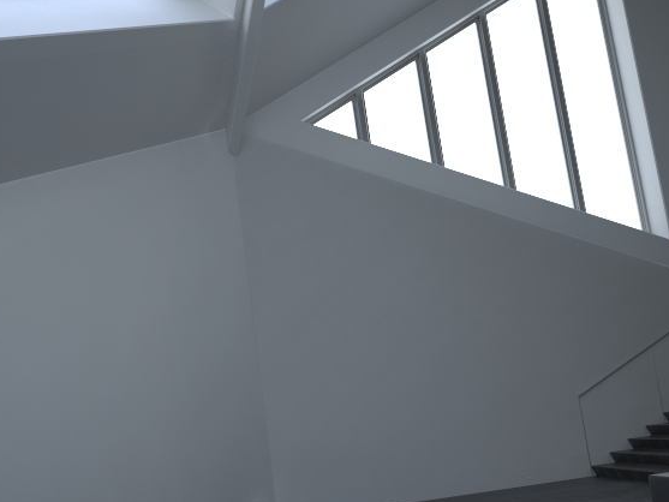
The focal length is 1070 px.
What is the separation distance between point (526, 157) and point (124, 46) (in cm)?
859

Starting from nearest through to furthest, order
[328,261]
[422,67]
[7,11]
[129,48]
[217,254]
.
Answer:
[7,11]
[129,48]
[217,254]
[328,261]
[422,67]

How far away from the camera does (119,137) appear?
13.9m

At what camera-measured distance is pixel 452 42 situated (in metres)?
18.9

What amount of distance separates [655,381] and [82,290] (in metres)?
10.1

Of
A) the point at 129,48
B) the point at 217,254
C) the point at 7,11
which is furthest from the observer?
the point at 217,254

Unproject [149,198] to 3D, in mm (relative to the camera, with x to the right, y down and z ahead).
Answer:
(-2521, -712, 14365)

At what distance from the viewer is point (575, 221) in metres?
18.3

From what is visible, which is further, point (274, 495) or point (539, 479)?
point (539, 479)

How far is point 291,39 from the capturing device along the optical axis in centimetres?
1612

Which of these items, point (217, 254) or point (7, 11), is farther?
point (217, 254)

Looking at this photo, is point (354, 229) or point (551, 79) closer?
point (354, 229)

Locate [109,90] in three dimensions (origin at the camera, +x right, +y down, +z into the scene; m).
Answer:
(-2.79, -2.00, 13.05)

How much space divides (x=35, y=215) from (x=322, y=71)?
6.45 meters

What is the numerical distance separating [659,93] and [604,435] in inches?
244

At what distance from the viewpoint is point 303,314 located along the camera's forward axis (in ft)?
53.7

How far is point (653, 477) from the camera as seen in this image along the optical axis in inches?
338

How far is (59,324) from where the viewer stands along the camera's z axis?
1232 cm

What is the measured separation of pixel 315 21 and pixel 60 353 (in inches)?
268

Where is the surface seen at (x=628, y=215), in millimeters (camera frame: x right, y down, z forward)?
(5206, -636, 19381)

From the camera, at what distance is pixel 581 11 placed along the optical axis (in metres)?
20.0

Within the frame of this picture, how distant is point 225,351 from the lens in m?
15.3

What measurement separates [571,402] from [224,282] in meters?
6.10
